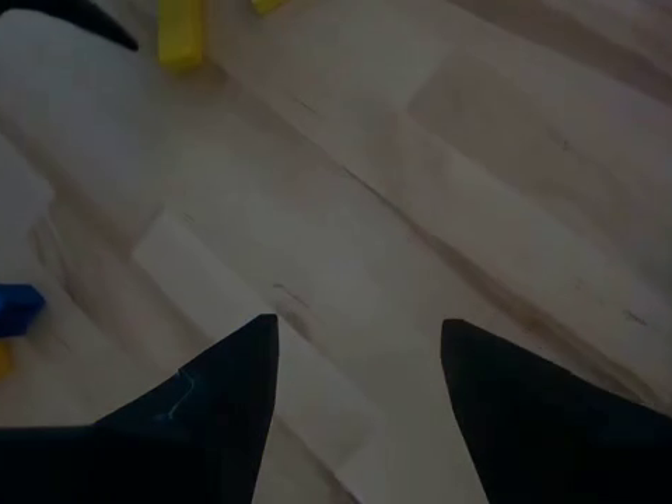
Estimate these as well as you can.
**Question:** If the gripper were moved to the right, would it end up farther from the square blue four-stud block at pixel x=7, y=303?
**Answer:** yes

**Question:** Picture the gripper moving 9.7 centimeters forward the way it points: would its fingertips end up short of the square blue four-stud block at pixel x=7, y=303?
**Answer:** yes

